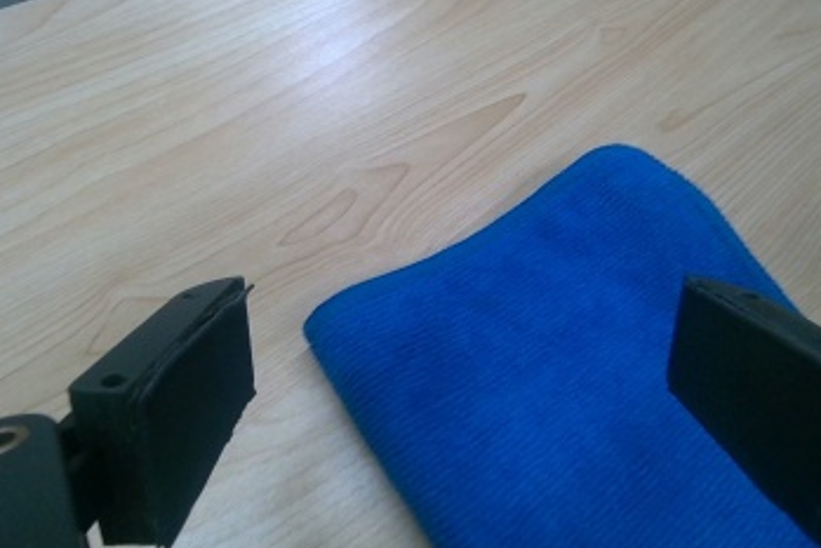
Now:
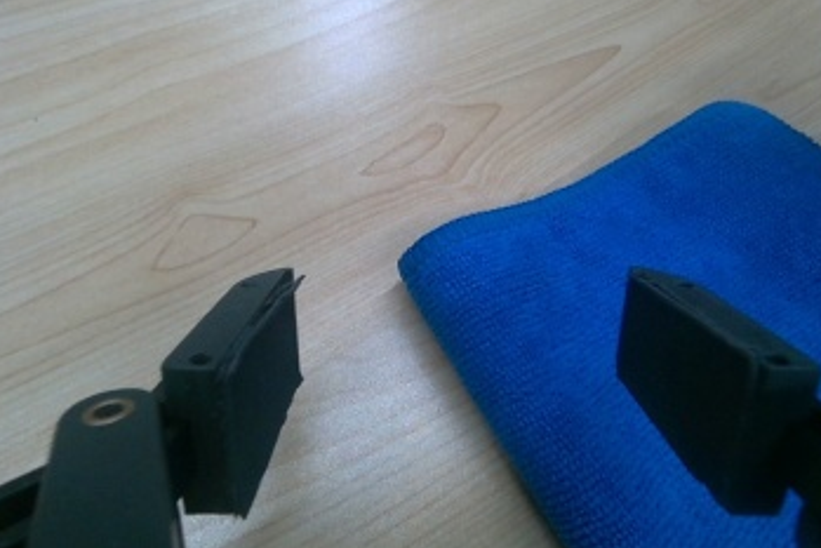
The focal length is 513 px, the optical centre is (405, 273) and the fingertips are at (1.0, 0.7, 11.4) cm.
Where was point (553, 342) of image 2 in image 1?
[439, 393]
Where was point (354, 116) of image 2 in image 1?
[272, 190]
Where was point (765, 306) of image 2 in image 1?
[653, 335]
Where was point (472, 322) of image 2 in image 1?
[361, 383]
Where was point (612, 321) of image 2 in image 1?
[505, 363]
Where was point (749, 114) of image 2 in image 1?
[627, 156]
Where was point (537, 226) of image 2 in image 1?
[430, 283]
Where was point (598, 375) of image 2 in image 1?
[487, 418]
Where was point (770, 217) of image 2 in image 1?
[651, 252]
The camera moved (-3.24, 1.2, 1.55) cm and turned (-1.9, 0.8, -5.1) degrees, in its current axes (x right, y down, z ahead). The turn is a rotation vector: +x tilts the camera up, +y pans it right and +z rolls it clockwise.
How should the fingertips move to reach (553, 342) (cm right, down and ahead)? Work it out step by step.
In image 1: (439, 393)
Lens distortion: small
With the camera's turn undone = (439, 393) rotated by (1.9, -0.8, 5.1) degrees = (422, 377)
Parallax in x = 422 − 553 = -131 px
Pixels from centre = 422 − 405 = 17 px
Depth = (focal length × move right − pixels from centre × move ahead) / parallax = (513 × (-3.24) − 17 × 1.55) / (-131) = (-1662.12 − 26.35) / (-131) = -1688.47 / (-131) = 12.9 cm
Right of the camera = (x − centre x) × depth / focal length = (553 − 405) × 12.9 / 513 = 3.7 cm
Down from the camera = (y − centre y) × depth / focal length = (342 − 273) × 12.9 / 513 = 1.7 cm
Offset = (right, down, depth) − fingertips = (3.7, 1.7, 12.9) − (1.0, 0.7, 11.4) = (2.7, 1.0, 1.5) cm
Between the fingers? maybe
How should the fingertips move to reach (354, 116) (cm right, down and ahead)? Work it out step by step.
In image 1: (272, 190)
Lens distortion: small
With the camera's turn undone = (272, 190) rotated by (1.9, -0.8, 5.1) degrees = (272, 160)
Parallax in x = 272 − 354 = -82 px
Pixels from centre = 272 − 405 = -133 px
Depth = (focal length × move right − pixels from centre × move ahead) / parallax = (513 × (-3.24) − (-133) × 1.55) / (-82) = (-1662.12 − (-206.15)) / (-82) = -1455.97 / (-82) = 17.8 cm
Right of the camera = (x − centre x) × depth / focal length = (354 − 405) × 17.8 / 513 = -1.8 cm
Down from the camera = (y − centre y) × depth / focal length = (116 − 273) × 17.8 / 513 = -5.4 cm
Offset = (right, down, depth) − fingertips = (-1.8, -5.4, 17.8) − (1.0, 0.7, 11.4) = (-2.8, -6.1, 6.4) cm
Between the fingers? no
